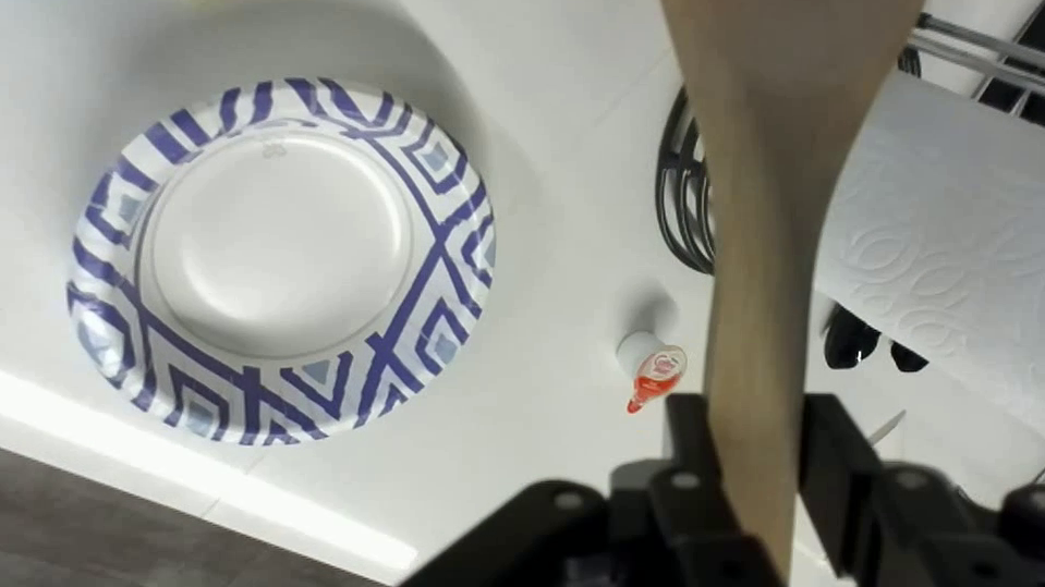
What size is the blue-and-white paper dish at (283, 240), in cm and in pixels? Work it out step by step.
Actual size ≈ 14.7 cm
Opposite edges: (77, 330), (485, 194)
Apparent size = √((485 − 77)² + (330 − 194)²) = 430 px
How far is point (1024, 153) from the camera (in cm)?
28.8
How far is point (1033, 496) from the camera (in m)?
0.121
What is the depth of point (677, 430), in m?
0.149
